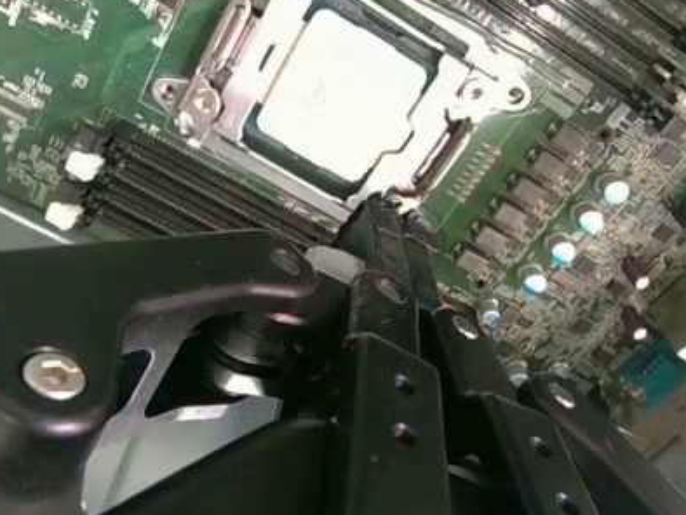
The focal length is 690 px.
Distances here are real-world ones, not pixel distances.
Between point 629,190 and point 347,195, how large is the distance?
0.306 feet

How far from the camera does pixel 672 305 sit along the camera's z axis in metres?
0.242

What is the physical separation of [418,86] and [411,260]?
3.29 inches

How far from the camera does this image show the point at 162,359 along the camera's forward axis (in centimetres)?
9.4

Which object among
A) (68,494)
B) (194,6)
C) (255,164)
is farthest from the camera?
(255,164)

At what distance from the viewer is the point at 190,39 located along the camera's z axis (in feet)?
0.694

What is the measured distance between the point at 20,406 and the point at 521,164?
0.191m

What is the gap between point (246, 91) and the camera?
0.694ft

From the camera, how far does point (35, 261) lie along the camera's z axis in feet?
0.269

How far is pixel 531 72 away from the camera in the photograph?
21.2 centimetres

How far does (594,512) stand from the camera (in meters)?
0.083

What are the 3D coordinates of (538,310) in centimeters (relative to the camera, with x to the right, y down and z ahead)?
(7.2, 2.0, 25.5)

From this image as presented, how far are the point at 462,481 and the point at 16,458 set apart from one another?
0.053 metres

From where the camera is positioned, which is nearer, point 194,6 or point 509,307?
point 194,6

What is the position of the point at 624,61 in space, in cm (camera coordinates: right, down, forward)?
(8.4, -5.8, 20.7)

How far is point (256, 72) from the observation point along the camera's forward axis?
0.208 m

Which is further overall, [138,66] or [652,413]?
[652,413]
